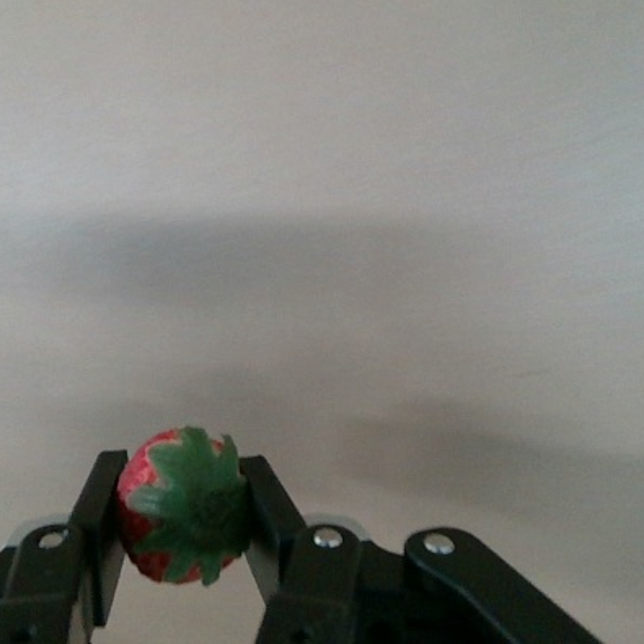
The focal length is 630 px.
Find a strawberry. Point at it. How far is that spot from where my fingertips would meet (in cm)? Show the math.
Where the fingertips would meet: pixel (187, 484), depth ≈ 16.4 cm
Strawberry: pixel (181, 502), depth ≈ 13.3 cm
Forward = object depth − fingertip depth = 13.3 − 16.4 = -3.1 cm
Right of the fingertips ≈ 0.1 cm
Down from the fingertips ≈ -0.7 cm
Straight-line distance = √(forward² + right² + down²) = √((-3.1)² + 0.1² + (-0.7)²) = 3.2 cm
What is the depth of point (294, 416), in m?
0.228
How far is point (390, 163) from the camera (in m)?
0.214
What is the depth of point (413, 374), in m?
0.214
